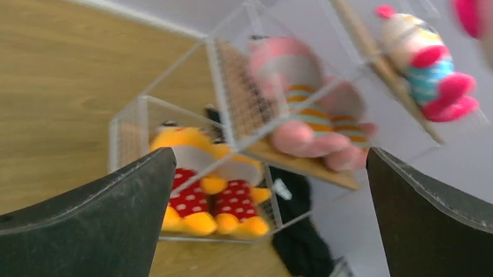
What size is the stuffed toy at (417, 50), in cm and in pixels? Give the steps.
Actual size ≈ 19.7 cm
Opposite edges: (390, 7), (461, 117)
Apparent size = √((461 − 390)² + (117 − 7)²) = 131 px
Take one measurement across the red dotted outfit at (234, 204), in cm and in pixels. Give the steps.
Actual size ≈ 7.1 cm
Opposite edges: (228, 182), (239, 221)
Apparent size = √((239 − 228)² + (221 − 182)²) = 41 px
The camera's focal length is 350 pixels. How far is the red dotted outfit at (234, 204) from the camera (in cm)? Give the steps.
Distance from the camera = focal length × actual size / apparent size = 350 × 7.1 / 41 = 60.6 cm
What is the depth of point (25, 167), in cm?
42.9
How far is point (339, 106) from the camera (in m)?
0.54
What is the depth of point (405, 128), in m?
0.89
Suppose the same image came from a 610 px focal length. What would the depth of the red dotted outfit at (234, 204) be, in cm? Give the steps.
Distance from the camera = focal length × actual size / apparent size = 610 × 7.1 / 41 = 105.6 cm
